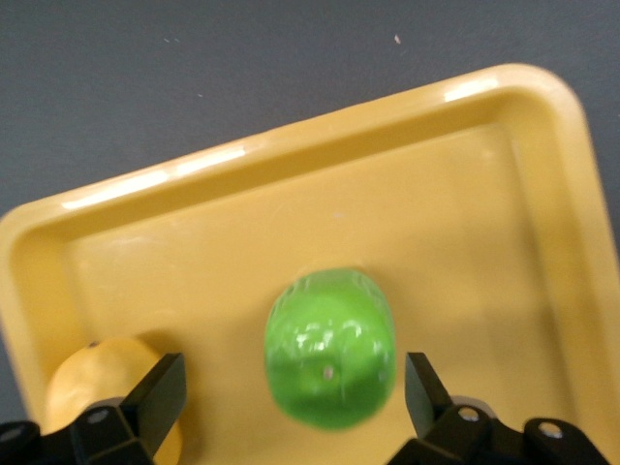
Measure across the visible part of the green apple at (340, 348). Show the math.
Physical span ≈ 5.8 cm
Endpoints: (265, 352), (394, 346)
Apparent span = √((394 - 265)² + (352 - 346)²) = 129 px
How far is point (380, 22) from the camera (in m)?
0.21
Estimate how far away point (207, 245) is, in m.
0.23
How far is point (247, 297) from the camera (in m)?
0.23
